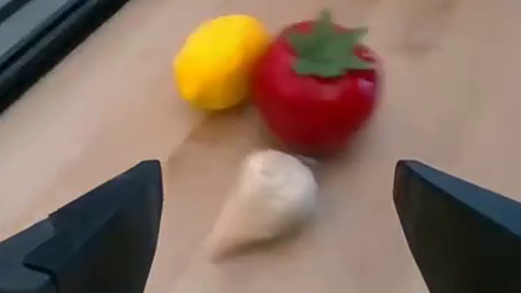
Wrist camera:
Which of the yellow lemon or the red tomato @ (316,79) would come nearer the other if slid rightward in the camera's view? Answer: the yellow lemon
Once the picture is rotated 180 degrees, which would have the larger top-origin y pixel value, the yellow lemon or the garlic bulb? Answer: the yellow lemon
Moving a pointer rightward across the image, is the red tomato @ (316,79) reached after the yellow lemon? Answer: yes
